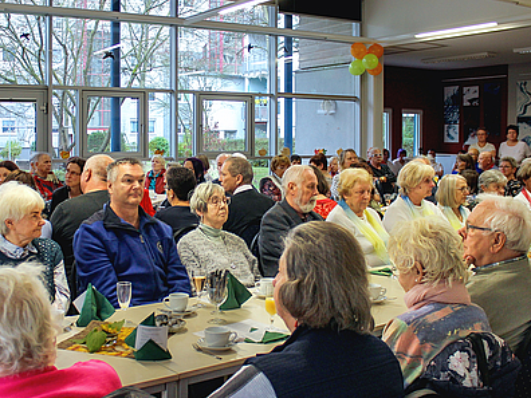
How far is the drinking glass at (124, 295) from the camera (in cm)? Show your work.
Edges: (123, 281), (124, 310)
True span: about 13.0 cm
Apparent span = sqrt((124 - 123)^2 + (310 - 281)^2) = 29 px
Focal length: about 620 px
Distance from the camera = focal length * true span / apparent span = 620 * 13.0 / 29 = 277.9 cm
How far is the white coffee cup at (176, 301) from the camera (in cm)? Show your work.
Edges: (164, 300), (188, 300)
True span: about 11.4 cm
Apparent span = 188 - 164 = 24 px
Distance from the camera = focal length * true span / apparent span = 620 * 11.4 / 24 = 294.5 cm
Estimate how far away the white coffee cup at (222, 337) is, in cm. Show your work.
Edges: (203, 337), (237, 337)
True span: about 12.8 cm
Apparent span = 237 - 203 = 34 px
Distance from the camera = focal length * true span / apparent span = 620 * 12.8 / 34 = 233.4 cm
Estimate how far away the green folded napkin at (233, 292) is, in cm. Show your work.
Edges: (231, 273), (221, 310)
True span: about 18.4 cm
Apparent span = sqrt((231 - 221)^2 + (310 - 273)^2) = 38 px
Distance from the camera = focal length * true span / apparent span = 620 * 18.4 / 38 = 300.2 cm
